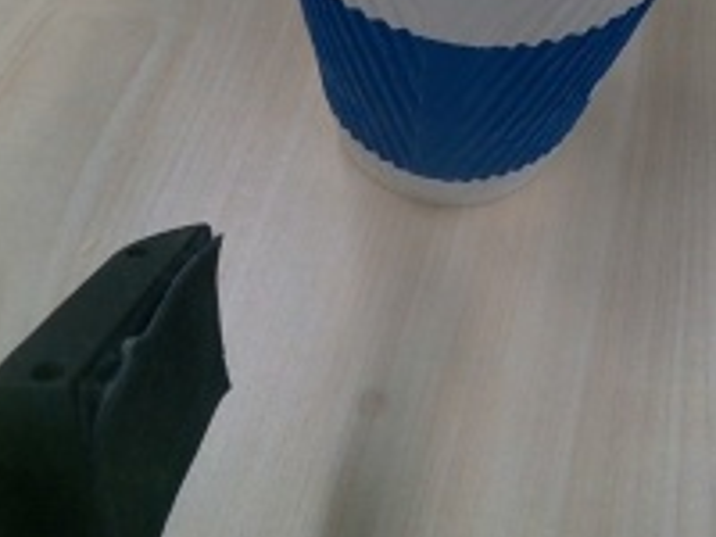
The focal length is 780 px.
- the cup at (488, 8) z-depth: 11 centimetres
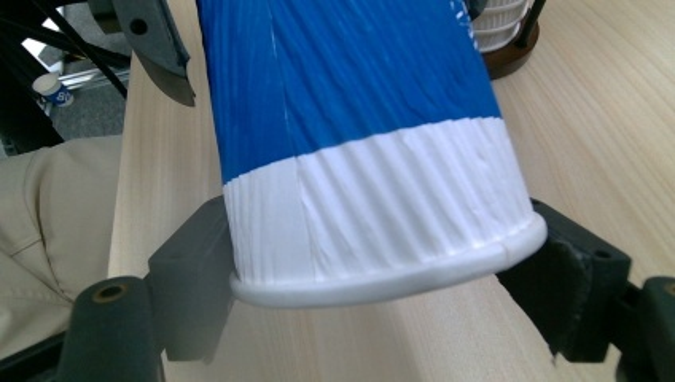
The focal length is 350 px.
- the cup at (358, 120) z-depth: 7 centimetres
